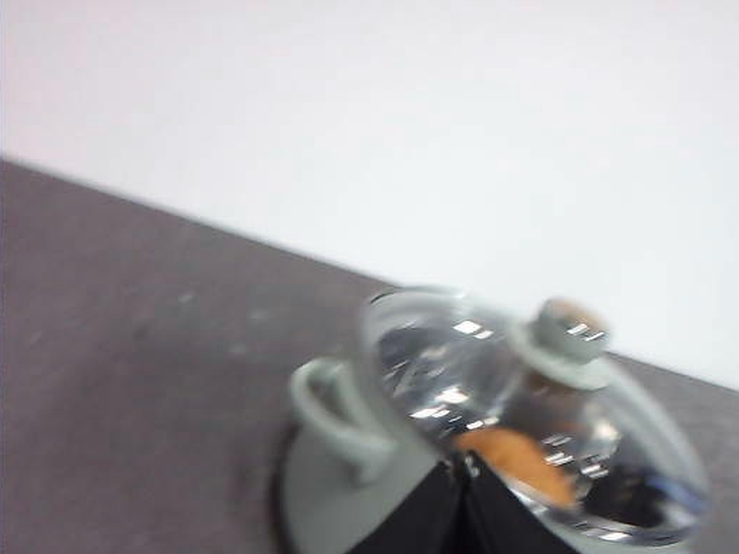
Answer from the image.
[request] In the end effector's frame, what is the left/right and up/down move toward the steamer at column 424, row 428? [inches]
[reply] To line the gripper up with the steamer at column 424, row 428 in its own frame, it should move 0.7 inches to the left and 3.0 inches down.
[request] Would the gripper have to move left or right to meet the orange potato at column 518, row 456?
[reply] It's right for the orange potato at column 518, row 456.
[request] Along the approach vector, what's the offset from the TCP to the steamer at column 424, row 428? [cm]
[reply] 16.1 centimeters or so.
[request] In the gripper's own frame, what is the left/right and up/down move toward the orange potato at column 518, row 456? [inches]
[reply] It's 1.4 inches to the right and 5.1 inches down in the gripper's frame.
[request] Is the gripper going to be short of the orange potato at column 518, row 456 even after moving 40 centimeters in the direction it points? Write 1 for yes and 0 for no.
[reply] 0
